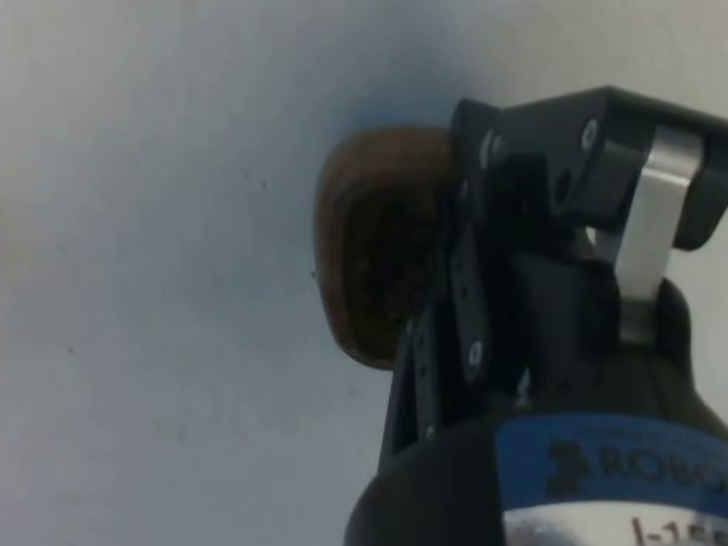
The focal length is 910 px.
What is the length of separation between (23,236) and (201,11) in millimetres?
136

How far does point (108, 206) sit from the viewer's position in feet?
1.18

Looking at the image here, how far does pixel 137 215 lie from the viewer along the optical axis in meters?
0.36

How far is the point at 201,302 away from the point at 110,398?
3.71 inches

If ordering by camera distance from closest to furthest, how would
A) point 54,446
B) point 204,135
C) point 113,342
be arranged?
point 204,135 → point 113,342 → point 54,446

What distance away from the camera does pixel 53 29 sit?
0.981 feet

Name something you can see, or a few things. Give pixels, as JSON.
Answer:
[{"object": "cup", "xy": [368, 246]}]

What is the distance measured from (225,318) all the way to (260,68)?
138 mm

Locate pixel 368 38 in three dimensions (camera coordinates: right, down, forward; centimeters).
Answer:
(0.1, -7.6, 29.8)

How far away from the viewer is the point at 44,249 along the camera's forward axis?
0.38 meters

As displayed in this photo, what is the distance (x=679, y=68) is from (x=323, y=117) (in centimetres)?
12.1

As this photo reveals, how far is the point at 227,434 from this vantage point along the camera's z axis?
48.2 centimetres

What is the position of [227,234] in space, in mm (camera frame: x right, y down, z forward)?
(-55, -15, 369)

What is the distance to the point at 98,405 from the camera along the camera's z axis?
46.4 centimetres

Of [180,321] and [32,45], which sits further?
[180,321]

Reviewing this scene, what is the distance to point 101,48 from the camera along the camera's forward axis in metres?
0.30

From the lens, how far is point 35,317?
411 millimetres

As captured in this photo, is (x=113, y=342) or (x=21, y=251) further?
(x=113, y=342)
